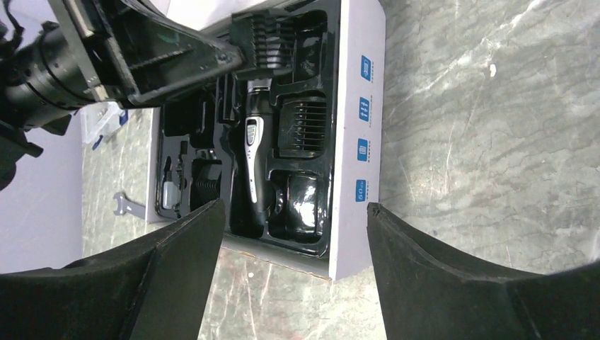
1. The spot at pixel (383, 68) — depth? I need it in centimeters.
24.8 cm.
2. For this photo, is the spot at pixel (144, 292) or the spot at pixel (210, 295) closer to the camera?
The spot at pixel (144, 292).
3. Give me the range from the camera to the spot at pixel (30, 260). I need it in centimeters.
65.4 cm.
